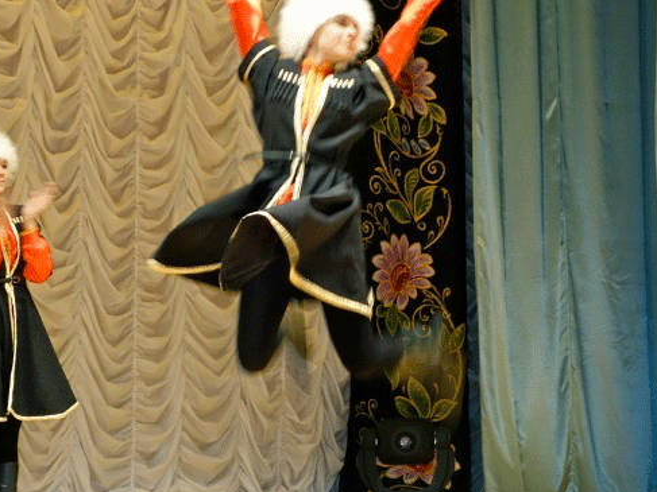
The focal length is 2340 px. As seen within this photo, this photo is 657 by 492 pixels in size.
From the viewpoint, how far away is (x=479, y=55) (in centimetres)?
1152

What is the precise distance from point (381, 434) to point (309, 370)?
589 millimetres

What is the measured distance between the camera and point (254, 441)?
10.8 m

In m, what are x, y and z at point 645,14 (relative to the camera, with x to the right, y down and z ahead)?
(1.62, -1.19, 12.04)

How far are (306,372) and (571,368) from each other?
4.45ft

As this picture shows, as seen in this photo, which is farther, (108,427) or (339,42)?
(108,427)

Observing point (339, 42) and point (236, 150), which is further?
point (236, 150)

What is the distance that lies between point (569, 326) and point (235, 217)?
583 cm

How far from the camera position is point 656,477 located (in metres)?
11.6

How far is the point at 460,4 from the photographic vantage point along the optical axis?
11.7 metres

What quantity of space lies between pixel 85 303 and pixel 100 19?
129 centimetres

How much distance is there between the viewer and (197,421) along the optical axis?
34.8ft

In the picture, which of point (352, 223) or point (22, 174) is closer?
point (352, 223)

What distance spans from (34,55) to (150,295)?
1210mm

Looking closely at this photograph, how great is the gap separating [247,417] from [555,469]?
158 cm

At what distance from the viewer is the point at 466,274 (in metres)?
11.6

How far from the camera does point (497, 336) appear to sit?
1130cm

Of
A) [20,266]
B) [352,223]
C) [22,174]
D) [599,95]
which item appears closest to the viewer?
[352,223]

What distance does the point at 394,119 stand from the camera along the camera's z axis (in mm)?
11384

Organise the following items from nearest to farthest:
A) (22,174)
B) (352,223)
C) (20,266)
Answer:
(352,223) → (20,266) → (22,174)

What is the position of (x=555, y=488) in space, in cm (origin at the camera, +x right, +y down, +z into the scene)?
(109, 117, 1130)

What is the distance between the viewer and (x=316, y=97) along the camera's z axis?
5.94 m

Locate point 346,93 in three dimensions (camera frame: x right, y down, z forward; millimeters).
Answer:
(44, -387, 5952)
